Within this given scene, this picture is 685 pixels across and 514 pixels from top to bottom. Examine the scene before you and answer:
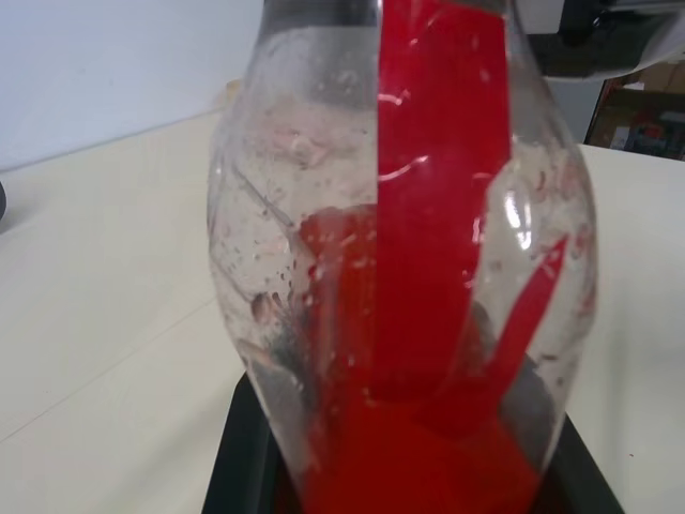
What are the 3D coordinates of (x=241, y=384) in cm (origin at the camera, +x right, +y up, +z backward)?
(-1.6, -2.1, -6.9)

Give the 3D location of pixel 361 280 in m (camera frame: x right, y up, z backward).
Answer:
(0.005, -0.005, -0.097)

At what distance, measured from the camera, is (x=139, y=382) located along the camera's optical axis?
253mm

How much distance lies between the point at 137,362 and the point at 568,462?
10.39 inches

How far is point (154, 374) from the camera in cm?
25.9

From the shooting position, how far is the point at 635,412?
0.804ft

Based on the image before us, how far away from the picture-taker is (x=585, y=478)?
6.1cm

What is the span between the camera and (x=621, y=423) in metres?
0.239

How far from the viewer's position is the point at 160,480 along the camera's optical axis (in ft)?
0.667

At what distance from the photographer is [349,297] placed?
0.288 ft

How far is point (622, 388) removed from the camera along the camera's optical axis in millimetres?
260

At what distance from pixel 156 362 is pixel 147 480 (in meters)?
0.079

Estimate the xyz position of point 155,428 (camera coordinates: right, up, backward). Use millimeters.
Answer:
(-101, -92, -227)

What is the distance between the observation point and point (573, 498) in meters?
0.060
